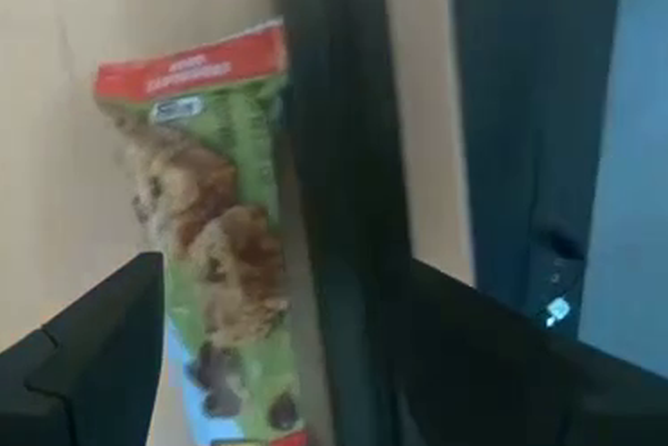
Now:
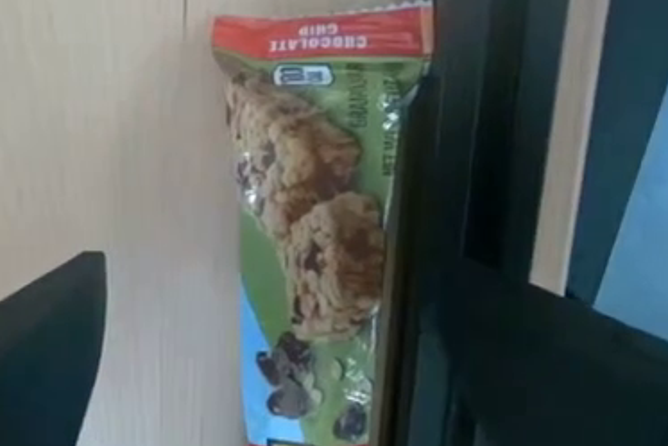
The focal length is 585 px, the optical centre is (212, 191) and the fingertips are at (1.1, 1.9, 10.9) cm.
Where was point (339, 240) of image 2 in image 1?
[234, 251]
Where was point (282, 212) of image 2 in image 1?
[177, 236]
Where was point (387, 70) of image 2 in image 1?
[249, 91]
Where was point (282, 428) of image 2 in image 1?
[220, 429]
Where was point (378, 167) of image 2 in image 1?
[258, 179]
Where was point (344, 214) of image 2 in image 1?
[235, 226]
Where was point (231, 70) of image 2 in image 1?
[114, 117]
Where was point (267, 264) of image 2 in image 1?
[178, 283]
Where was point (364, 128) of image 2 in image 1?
[236, 147]
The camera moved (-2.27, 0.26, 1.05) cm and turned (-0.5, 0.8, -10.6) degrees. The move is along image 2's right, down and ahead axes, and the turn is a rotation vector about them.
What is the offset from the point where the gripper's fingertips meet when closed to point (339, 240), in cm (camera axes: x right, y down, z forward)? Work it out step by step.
Same point in image 1: (234, 251)
Lens distortion: small
Without the rotation = (234, 251) rotated by (0.5, -0.8, 10.6) degrees = (215, 248)
Parallax in x = 215 − 339 = -124 px
Pixels from centre = 215 − 212 = 3 px
Depth = (focal length × move right − pixels from centre × move ahead) ÷ parallax = (585 × (-2.27) − 3 × 1.05) ÷ (-124) = (-1327.95 − 3.15) ÷ (-124) = -1331.1 ÷ (-124) = 10.7 cm
Right of the camera = (x − centre x) × depth ÷ focal length = (339 − 212) × 10.7 ÷ 585 = 2.3 cm
Down from the camera = (y − centre y) × depth ÷ focal length = (240 − 191) × 10.7 ÷ 585 = 0.9 cm
Offset = (right, down, depth) − fingertips = (2.3, 0.9, 10.7) − (1.1, 1.9, 10.9) = (1.2, -1.0, -0.2) cm
Would the fingertips close on that exact spot? yes
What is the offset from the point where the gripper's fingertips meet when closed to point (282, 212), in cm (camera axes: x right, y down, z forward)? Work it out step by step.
Same point in image 1: (177, 236)
Lens distortion: small
Without the rotation = (177, 236) rotated by (0.5, -0.8, 10.6) degrees = (162, 223)
Parallax in x = 162 − 282 = -120 px
Pixels from centre = 162 − 212 = -50 px
Depth = (focal length × move right − pixels from centre × move ahead) ÷ parallax = (585 × (-2.27) − (-50) × 1.05) ÷ (-120) = (-1327.95 − (-52.5)) ÷ (-120) = -1275.45 ÷ (-120) = 10.6 cm
Right of the camera = (x − centre x) × depth ÷ focal length = (282 − 212) × 10.6 ÷ 585 = 1.3 cm
Down from the camera = (y − centre y) × depth ÷ focal length = (212 − 191) × 10.6 ÷ 585 = 0.4 cm
Offset = (right, down, depth) − fingertips = (1.3, 0.4, 10.6) − (1.1, 1.9, 10.9) = (0.2, -1.5, -0.3) cm
Would the fingertips close on that exact spot? maybe
